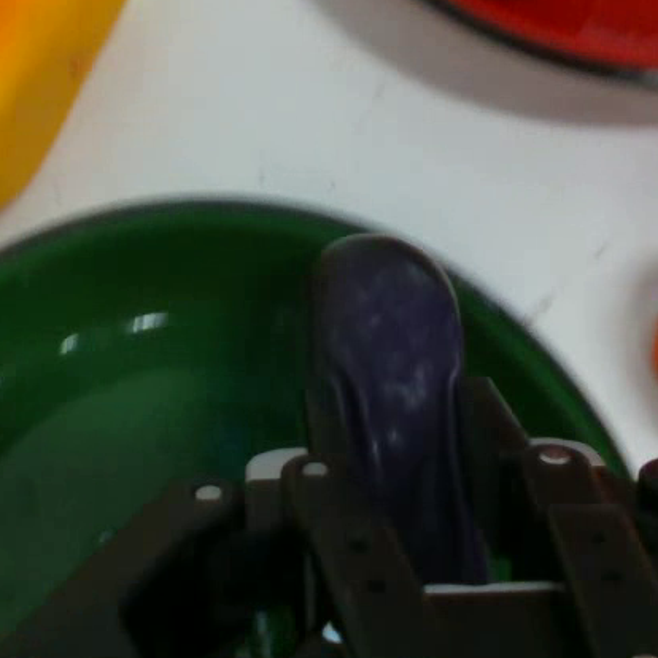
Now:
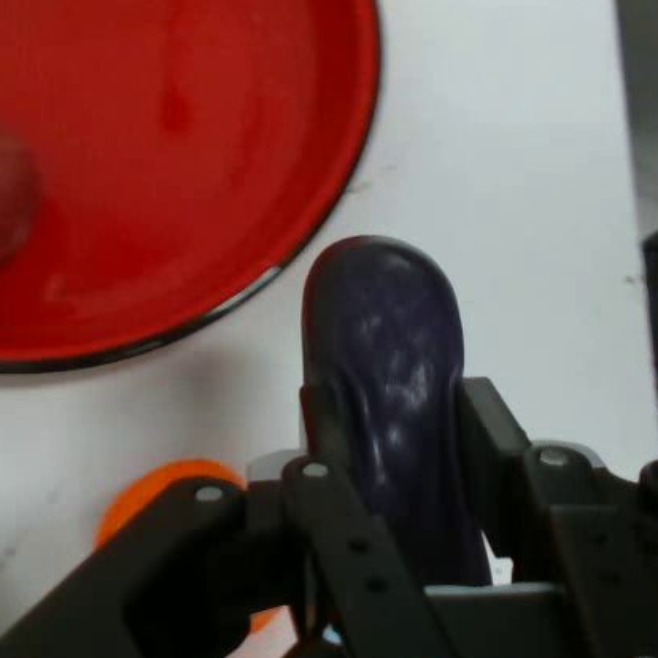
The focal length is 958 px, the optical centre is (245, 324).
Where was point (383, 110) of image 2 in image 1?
out of view
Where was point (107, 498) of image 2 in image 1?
[648, 271]
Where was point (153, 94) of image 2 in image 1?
out of view
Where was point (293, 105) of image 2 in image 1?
out of view
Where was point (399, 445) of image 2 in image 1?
moved
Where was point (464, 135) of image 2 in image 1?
out of view
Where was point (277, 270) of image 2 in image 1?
out of view
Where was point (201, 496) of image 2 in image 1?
on the gripper
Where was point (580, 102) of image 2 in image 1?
out of view
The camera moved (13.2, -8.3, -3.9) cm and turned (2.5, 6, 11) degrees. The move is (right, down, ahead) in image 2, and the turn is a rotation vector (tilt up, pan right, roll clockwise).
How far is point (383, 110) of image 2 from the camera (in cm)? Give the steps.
Same point in image 1: out of view, so can't triangulate
Depth ≈ 39.2 cm
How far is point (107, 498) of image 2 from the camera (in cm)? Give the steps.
Same point in image 1: (648, 271)
Lens distortion: small
Corrected for the turn = (648, 271) rotated by (-2.5, -6, -11) degrees = (521, 250)
Shift in x = 521 - 107 = 414 px
Pixels from centre = 521 - 245 = 276 px
Depth = (focal length · move right - pixels from centre · move ahead) / shift = (958 · 13.2 - 276 · (-3.9)) / 414 = (12645.6 - (-1076.4)) / 414 = 13722 / 414 = 33.1 cm
